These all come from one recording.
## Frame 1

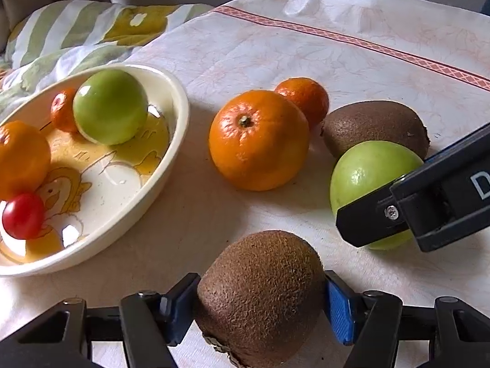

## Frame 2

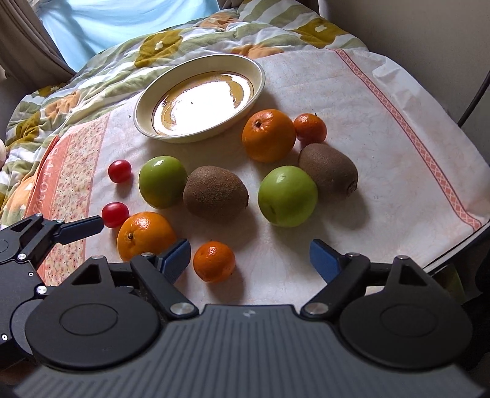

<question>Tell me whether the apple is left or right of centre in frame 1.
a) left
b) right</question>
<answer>b) right</answer>
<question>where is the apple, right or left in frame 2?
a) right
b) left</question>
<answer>b) left</answer>
